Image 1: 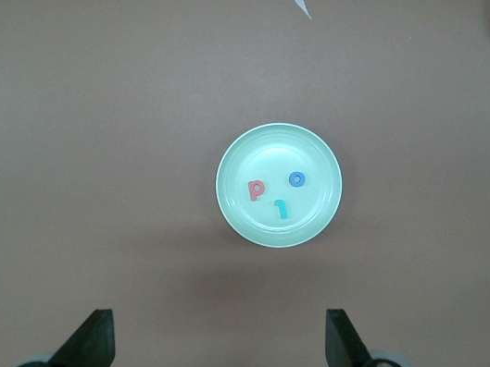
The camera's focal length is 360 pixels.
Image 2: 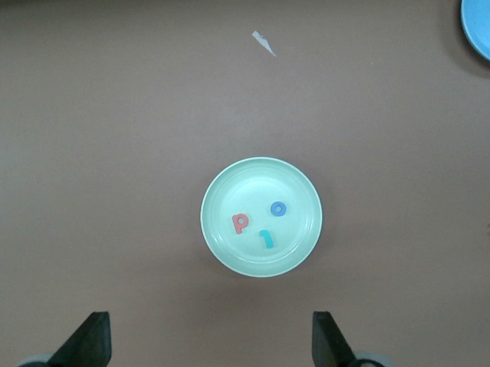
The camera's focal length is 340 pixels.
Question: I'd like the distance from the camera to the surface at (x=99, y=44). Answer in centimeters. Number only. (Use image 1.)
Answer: 56.9

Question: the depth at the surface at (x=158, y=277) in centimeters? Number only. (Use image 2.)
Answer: 58.6

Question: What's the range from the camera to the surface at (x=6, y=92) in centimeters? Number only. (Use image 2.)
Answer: 57.5

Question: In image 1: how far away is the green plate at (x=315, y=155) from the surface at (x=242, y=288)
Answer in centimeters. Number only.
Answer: 25.4

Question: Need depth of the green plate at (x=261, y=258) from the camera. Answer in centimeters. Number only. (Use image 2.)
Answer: 57.3

